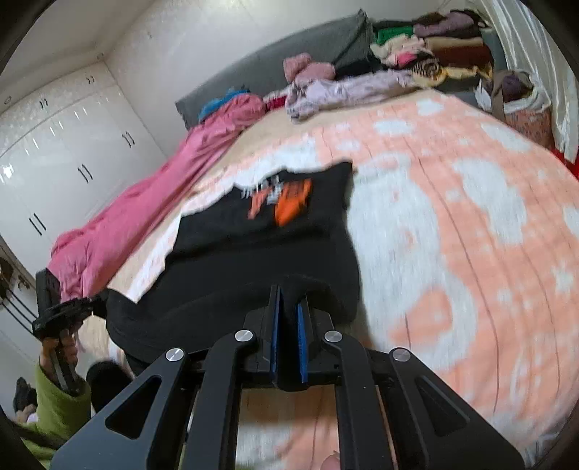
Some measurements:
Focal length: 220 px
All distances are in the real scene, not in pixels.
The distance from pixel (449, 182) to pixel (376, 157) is 16 cm.
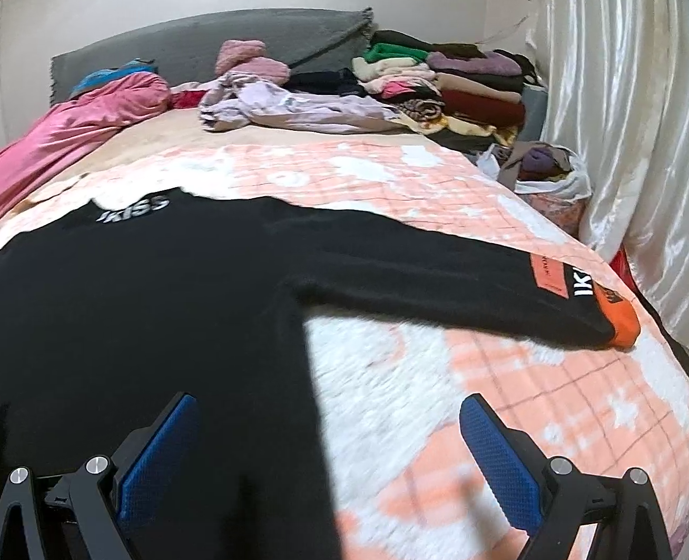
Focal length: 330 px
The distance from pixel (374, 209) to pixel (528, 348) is 23 cm.
